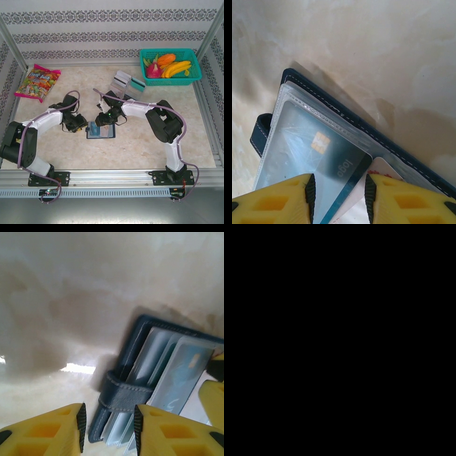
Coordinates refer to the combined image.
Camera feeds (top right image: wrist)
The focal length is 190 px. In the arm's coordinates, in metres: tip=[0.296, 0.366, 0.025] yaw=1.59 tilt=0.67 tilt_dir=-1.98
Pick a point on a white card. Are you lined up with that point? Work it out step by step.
White card: pixel (387, 171)
Where the gripper would land, going straight down: (344, 180)
Offset right in the image ≈ 0.021 m
Offset up in the image ≈ 0.010 m
Image right, in the arm's axes = (cos(yaw), sin(yaw)) = (cos(1.59), sin(1.59)) = (-0.019, 1.000)
Image up, in the arm's axes = (-sin(yaw), cos(yaw)) = (-1.000, -0.019)
Move = offset right * image right + offset up * image up = 0.021 * (-0.019, 1.000) + 0.010 * (-1.000, -0.019) = (-0.010, 0.021) m
Target = tip + move = (0.296, 0.366) + (-0.010, 0.021) = (0.286, 0.387) m
Length of the move = sqrt((-0.010)^2 + 0.021^2) = 0.023 m
Lined up (within 0.02 m)? 0.023 >= 0.02, so no
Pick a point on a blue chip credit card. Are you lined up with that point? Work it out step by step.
Blue chip credit card: pixel (312, 151)
Where the gripper would land, going straight down: (344, 180)
Offset right in the image ≈ -0.018 m
Offset up in the image ≈ 0.013 m
Image right, in the arm's axes = (cos(yaw), sin(yaw)) = (cos(1.59), sin(1.59)) = (-0.019, 1.000)
Image up, in the arm's axes = (-sin(yaw), cos(yaw)) = (-1.000, -0.019)
Move = offset right * image right + offset up * image up = -0.018 * (-0.019, 1.000) + 0.013 * (-1.000, -0.019) = (-0.013, -0.018) m
Target = tip + move = (0.296, 0.366) + (-0.013, -0.018) = (0.283, 0.348) m
Length of the move = sqrt((-0.013)^2 + (-0.018)^2) = 0.022 m
Lined up (within 0.02 m)? 0.022 >= 0.02, so no
